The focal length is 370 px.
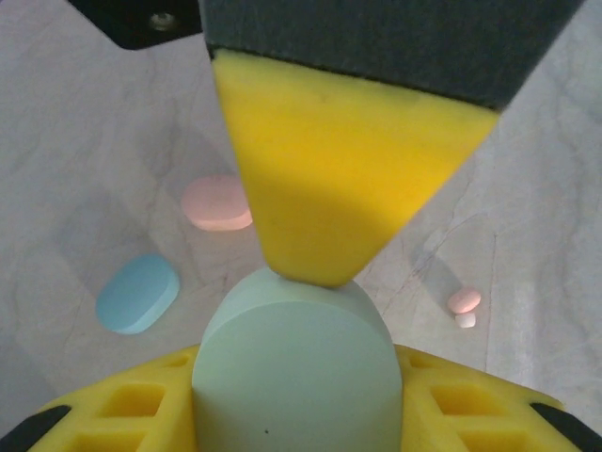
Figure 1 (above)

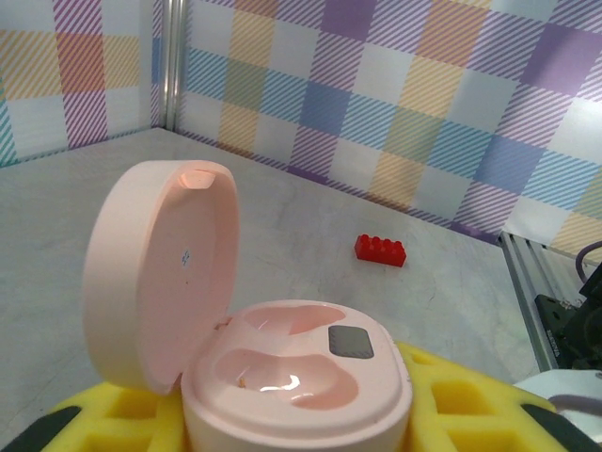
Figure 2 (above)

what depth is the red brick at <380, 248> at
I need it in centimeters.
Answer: 49.5 cm
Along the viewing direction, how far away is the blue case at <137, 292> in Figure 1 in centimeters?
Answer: 25.4 cm
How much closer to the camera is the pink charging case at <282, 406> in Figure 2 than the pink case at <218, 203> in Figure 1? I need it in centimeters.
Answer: 22.4 cm
